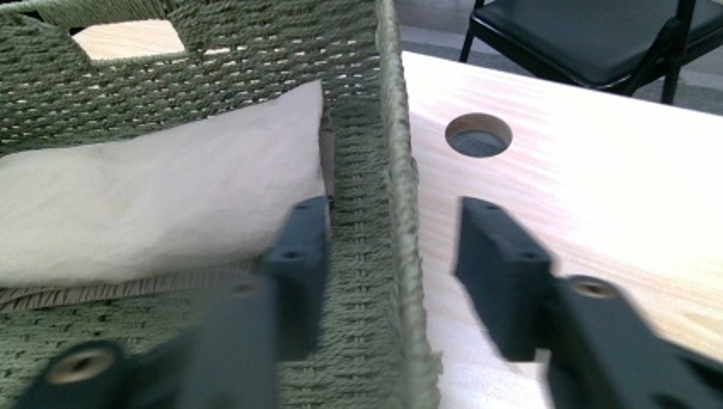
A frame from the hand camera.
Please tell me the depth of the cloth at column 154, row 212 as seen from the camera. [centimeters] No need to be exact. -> 21 centimeters.
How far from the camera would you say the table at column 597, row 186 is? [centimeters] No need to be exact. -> 24 centimeters.
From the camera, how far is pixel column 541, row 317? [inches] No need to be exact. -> 3 inches.
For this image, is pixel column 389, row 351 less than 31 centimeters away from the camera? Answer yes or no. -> Yes.
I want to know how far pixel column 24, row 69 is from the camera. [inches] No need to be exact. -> 11 inches.
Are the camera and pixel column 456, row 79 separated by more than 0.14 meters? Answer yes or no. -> Yes.
